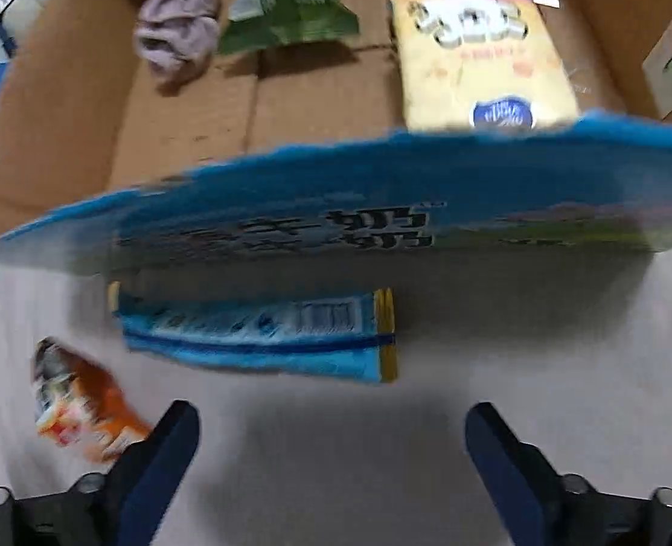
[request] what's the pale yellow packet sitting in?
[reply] It's inside the open box at the top of the view.
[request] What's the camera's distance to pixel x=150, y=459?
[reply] Looks like 7.1 cm.
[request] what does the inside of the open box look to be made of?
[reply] brown cardboard
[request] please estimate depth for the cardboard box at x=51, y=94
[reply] Roughly 18.2 cm from the viewpoint.
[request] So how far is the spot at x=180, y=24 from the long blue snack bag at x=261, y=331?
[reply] Estimated: 21.4 cm.
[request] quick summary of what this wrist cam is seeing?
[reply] Two gripper fingers over a pale surface with a blue stick-shaped packet and an orange wrapper on it, next to an open box holding a few items.
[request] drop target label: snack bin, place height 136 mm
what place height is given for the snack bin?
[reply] The place height for the snack bin is 136 mm.
